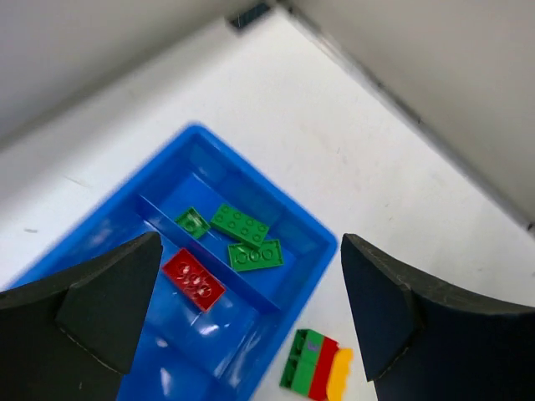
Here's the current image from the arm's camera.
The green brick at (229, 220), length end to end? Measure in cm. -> 6.0 cm
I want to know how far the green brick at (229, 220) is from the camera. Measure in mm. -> 366 mm
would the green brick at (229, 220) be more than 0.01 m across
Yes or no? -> yes
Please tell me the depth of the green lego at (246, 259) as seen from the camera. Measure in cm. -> 36.6 cm
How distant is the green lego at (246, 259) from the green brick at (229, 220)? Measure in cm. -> 4.7 cm
